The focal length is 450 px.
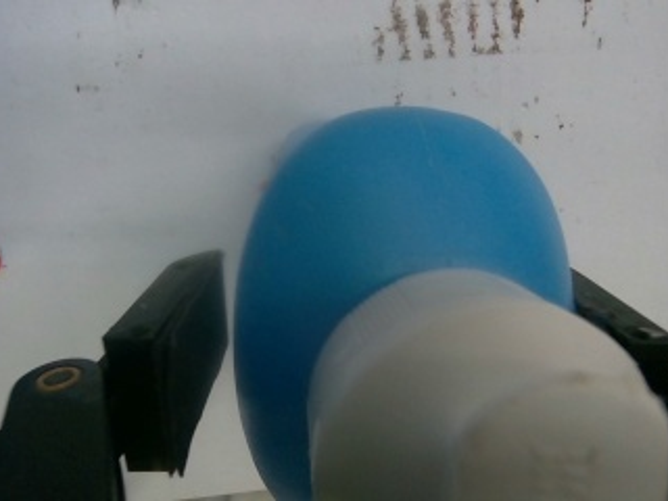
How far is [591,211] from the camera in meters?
0.239

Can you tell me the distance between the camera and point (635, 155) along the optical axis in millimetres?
235

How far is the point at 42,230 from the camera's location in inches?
8.26

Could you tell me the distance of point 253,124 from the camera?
210 mm

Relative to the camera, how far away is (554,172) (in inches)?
9.13

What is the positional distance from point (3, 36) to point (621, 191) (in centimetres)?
30.2

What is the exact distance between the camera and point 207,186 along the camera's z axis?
21.4 cm

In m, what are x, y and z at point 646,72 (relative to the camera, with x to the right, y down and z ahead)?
(0.153, -0.088, 0.226)

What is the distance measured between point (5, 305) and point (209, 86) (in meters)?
0.146

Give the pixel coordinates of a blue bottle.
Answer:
(399, 259)

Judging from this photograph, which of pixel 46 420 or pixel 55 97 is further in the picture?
pixel 55 97

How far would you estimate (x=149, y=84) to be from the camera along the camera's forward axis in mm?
201

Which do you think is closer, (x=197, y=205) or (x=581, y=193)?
(x=197, y=205)

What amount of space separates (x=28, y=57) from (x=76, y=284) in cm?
10.5

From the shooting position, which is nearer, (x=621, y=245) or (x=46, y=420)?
(x=46, y=420)

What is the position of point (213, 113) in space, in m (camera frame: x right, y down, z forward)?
(-0.055, -0.063, 0.207)

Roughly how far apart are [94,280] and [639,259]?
0.931 feet

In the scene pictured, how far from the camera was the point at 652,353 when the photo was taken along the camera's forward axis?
0.242 feet
